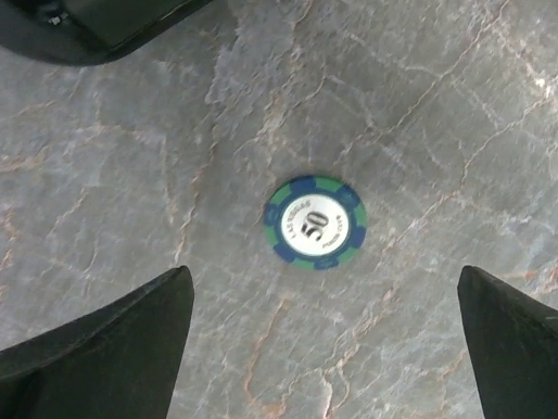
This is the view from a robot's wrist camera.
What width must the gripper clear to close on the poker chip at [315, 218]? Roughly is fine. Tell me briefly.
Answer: Approximately 0.04 meters.
